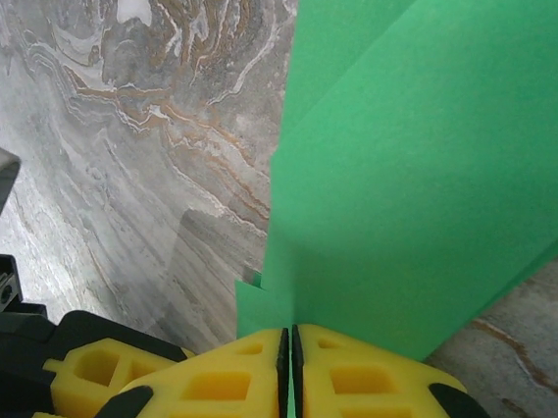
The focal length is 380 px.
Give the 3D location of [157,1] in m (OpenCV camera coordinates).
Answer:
(-0.037, -0.063, 0.114)

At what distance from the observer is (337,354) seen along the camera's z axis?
2.96 inches

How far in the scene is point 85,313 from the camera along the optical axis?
119mm

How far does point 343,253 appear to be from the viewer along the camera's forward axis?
0.079 meters

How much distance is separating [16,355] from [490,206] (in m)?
0.115

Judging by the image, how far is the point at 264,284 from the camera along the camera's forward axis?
3.95 inches

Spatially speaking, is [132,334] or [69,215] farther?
[69,215]

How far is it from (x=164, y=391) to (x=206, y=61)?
81 mm

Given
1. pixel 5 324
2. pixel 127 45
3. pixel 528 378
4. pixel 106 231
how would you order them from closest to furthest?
1. pixel 528 378
2. pixel 5 324
3. pixel 127 45
4. pixel 106 231

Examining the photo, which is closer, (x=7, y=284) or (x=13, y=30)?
(x=7, y=284)

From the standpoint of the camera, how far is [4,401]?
0.097 metres

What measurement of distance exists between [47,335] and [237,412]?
0.076m

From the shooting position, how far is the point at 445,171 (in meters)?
0.063

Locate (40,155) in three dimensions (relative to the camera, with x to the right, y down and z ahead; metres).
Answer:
(-0.123, -0.028, 0.198)

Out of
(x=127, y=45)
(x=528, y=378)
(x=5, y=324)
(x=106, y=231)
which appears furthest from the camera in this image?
(x=106, y=231)

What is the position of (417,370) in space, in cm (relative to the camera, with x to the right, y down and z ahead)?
(2.5, 2.9, 6.8)

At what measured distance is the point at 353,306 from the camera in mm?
81

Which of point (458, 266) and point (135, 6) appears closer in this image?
point (458, 266)

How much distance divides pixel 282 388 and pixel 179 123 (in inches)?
3.16

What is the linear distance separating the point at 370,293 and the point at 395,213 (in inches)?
0.71

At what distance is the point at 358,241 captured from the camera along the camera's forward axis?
76 mm

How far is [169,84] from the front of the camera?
0.117 meters

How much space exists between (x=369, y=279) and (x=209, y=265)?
58 mm
